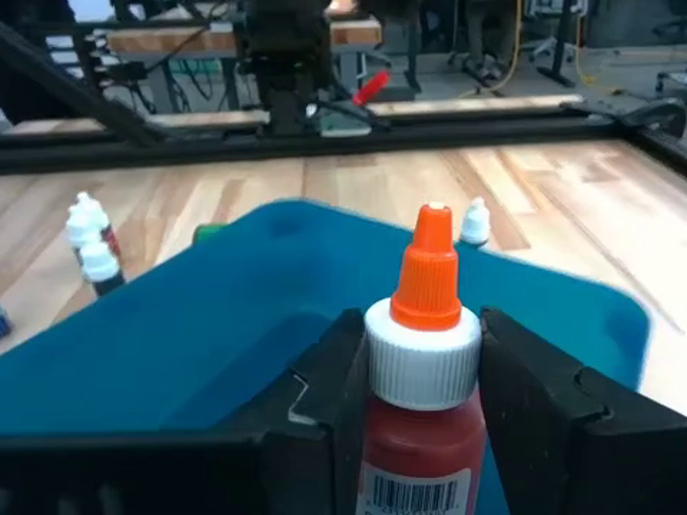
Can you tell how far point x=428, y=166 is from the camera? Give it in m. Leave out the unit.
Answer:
0.453
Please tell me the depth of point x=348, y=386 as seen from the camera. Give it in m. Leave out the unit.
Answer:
0.075
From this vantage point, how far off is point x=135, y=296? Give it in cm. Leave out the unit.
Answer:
19.9
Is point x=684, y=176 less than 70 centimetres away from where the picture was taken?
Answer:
Yes.
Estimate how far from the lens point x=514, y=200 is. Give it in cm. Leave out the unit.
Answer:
38.3
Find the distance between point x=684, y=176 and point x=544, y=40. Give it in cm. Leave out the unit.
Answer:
385.7
